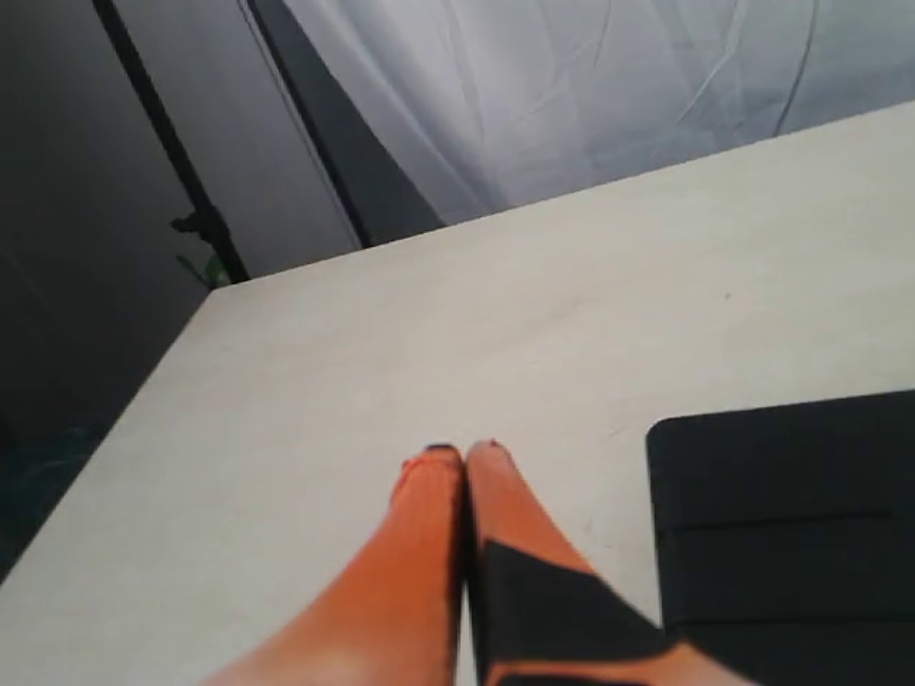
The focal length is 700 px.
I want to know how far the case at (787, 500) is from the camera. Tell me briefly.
292 millimeters or so.
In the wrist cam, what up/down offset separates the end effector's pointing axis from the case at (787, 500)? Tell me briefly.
Should be 104 millimeters down.
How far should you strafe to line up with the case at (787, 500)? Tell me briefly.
Maybe 134 millimeters right.
